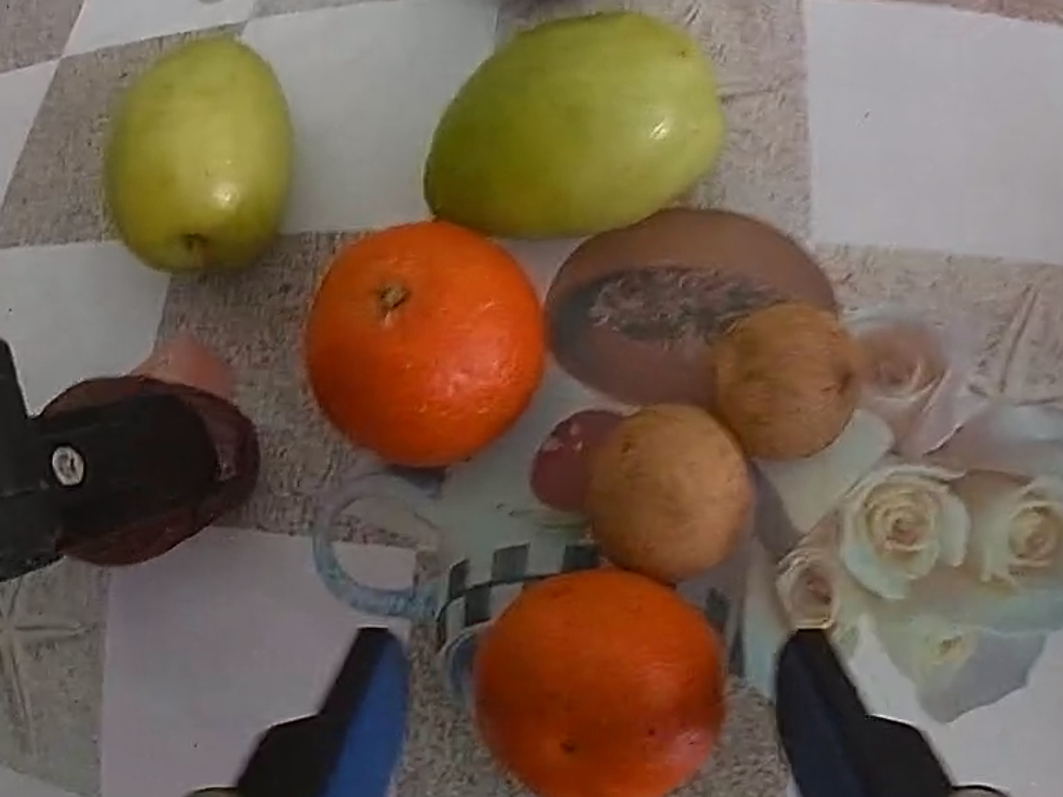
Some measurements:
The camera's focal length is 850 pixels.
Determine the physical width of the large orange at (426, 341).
~37 mm

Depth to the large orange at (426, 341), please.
~119 mm

